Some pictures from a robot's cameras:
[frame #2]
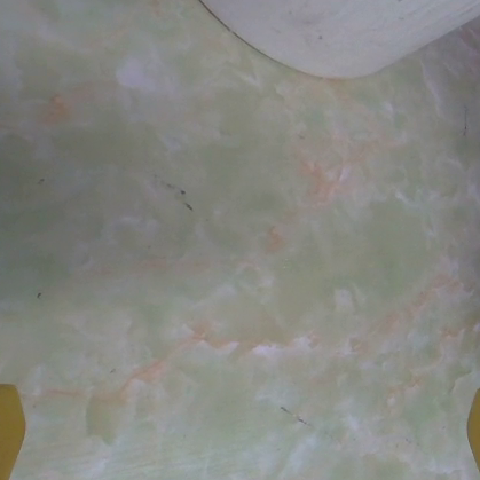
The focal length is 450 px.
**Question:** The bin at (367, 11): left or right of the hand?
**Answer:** right

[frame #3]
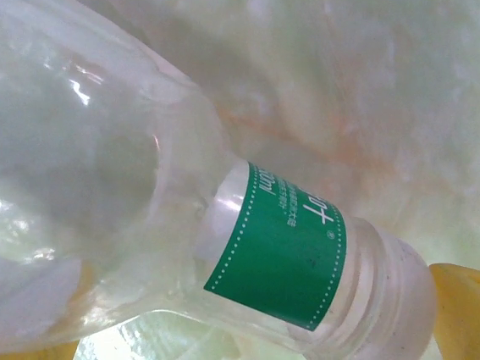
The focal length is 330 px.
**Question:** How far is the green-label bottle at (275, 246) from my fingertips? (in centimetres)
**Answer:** 2.3

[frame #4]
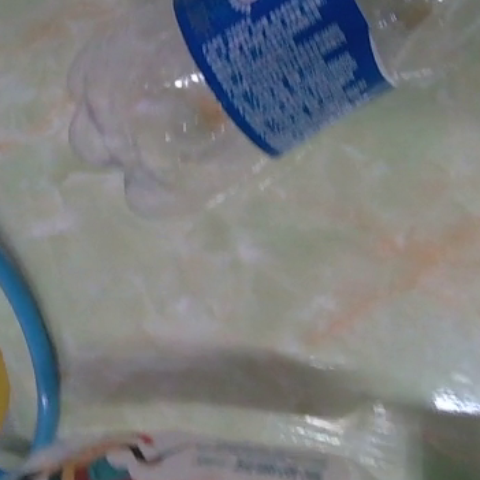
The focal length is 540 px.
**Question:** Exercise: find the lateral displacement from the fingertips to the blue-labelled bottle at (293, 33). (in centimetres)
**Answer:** right by 0.4

